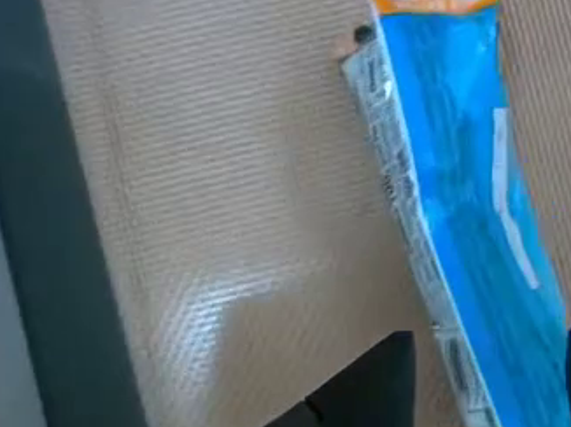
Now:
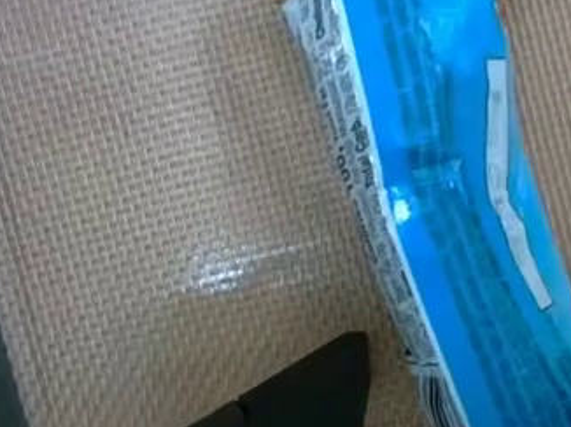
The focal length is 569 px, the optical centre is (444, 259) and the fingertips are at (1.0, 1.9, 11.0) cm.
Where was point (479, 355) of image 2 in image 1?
[488, 321]
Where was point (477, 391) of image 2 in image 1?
[486, 347]
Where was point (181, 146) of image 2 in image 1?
[260, 166]
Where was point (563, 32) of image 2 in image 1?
[548, 87]
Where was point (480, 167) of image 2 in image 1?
[488, 185]
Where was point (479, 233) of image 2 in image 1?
[487, 234]
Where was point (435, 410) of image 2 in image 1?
[454, 362]
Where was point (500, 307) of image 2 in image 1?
[502, 286]
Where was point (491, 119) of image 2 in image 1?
[495, 152]
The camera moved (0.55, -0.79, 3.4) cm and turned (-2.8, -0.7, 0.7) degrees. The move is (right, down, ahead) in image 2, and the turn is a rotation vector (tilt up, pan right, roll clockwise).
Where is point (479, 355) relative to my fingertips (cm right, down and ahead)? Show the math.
Match in image 1: (488, 321)
Lens distortion: small
Corrected for the turn = (488, 321) rotated by (2.8, 0.7, -0.7) degrees = (495, 292)
Parallax in y = 292 - 355 = -63 px
Pixels from centre = 292 - 259 = 33 px
Depth = (focal length * move down - pixels from centre * move ahead) / parallax = (569 * (-0.79) - 33 * 3.4) / (-63) = (-449.51 - 112.2) / (-63) = -561.71 / (-63) = 8.9 cm
Right of the camera = (x - centre x) * depth / focal length = (479 - 444) * 8.9 / 569 = 0.5 cm
Down from the camera = (y - centre y) * depth / focal length = (355 - 259) * 8.9 / 569 = 1.5 cm
Offset = (right, down, depth) - fingertips = (0.5, 1.5, 8.9) - (1.0, 1.9, 11.0) = (-0.5, -0.4, -2.1) cm
Between the fingers? maybe
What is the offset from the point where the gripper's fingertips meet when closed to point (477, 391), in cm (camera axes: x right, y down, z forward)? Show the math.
Match in image 1: (486, 347)
Lens distortion: small
Corrected for the turn = (486, 347) rotated by (2.8, 0.7, -0.7) degrees = (494, 318)
Parallax in y = 318 - 391 = -73 px
Pixels from centre = 318 - 259 = 59 px
Depth = (focal length * move down - pixels from centre * move ahead) / parallax = (569 * (-0.79) - 59 * 3.4) / (-73) = (-449.51 - 200.6) / (-73) = -650.11 / (-73) = 8.9 cm
Right of the camera = (x - centre x) * depth / focal length = (477 - 444) * 8.9 / 569 = 0.5 cm
Down from the camera = (y - centre y) * depth / focal length = (391 - 259) * 8.9 / 569 = 2.1 cm
Offset = (right, down, depth) - fingertips = (0.5, 2.1, 8.9) - (1.0, 1.9, 11.0) = (-0.5, 0.2, -2.1) cm
Between the fingers? yes
